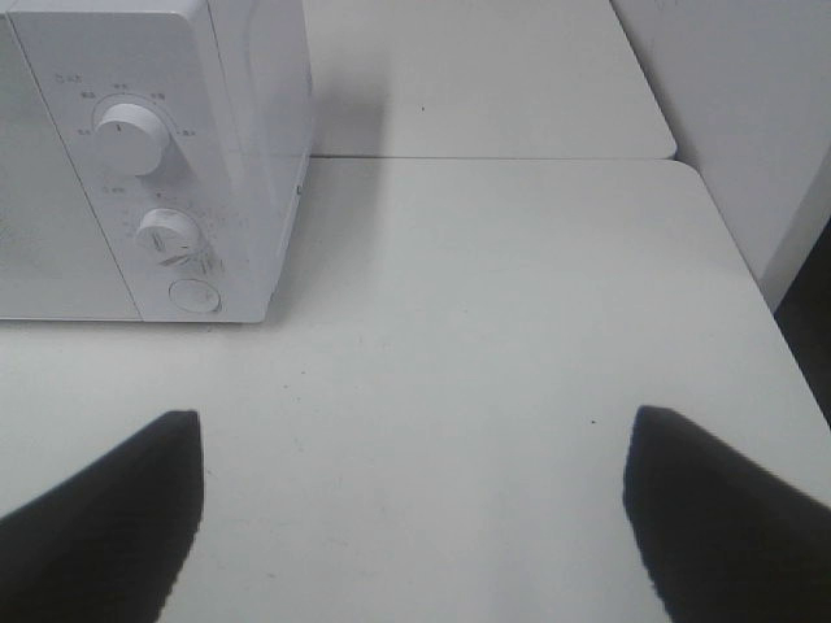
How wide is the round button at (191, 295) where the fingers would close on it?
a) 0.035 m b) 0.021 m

a

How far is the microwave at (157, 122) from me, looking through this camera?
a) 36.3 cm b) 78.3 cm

a

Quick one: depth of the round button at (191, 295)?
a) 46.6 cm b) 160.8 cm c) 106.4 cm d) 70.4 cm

a

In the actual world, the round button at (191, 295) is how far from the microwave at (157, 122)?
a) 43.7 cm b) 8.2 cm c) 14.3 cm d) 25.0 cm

c

